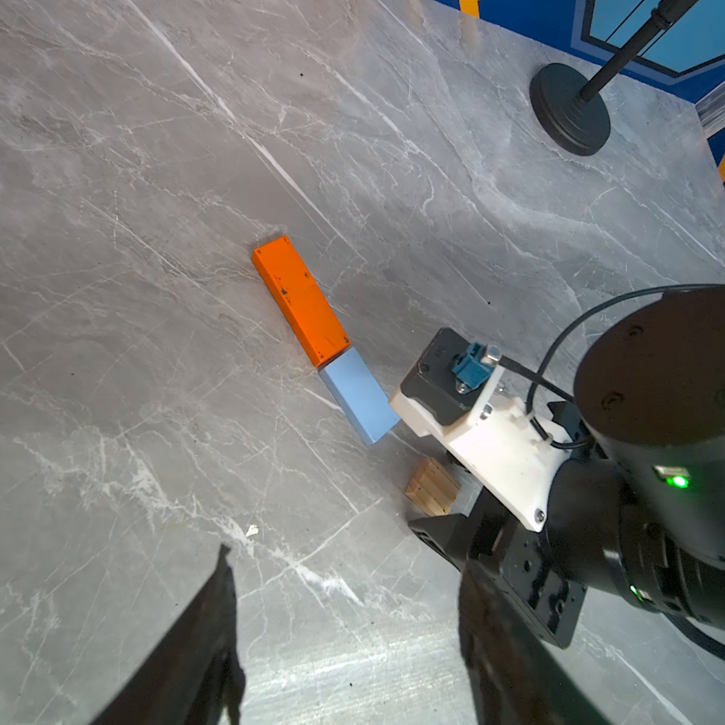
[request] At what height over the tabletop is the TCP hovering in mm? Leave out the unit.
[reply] 175
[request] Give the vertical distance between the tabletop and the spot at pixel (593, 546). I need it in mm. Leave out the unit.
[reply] 121
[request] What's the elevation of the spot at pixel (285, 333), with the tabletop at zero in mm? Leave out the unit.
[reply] 0
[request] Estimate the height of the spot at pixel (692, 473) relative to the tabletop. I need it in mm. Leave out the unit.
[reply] 197
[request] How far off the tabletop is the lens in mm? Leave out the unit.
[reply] 274
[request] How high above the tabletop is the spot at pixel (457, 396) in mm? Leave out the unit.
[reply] 111
